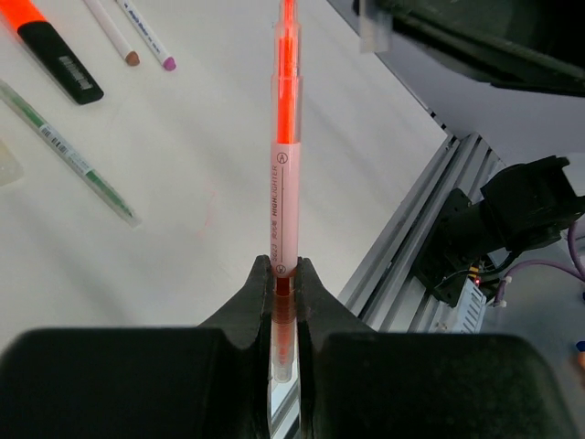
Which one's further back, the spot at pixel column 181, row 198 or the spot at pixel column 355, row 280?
The spot at pixel column 355, row 280 is the more distant one.
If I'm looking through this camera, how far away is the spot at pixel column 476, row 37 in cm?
Looks like 11.0 cm.
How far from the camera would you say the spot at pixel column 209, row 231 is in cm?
About 30.5 cm from the camera.
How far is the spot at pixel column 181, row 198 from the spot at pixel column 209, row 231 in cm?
They're about 3.7 cm apart.
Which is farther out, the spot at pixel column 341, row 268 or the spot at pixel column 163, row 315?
The spot at pixel column 341, row 268 lies farther out.
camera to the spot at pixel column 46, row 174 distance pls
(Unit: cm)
Depth: 25.8 cm.
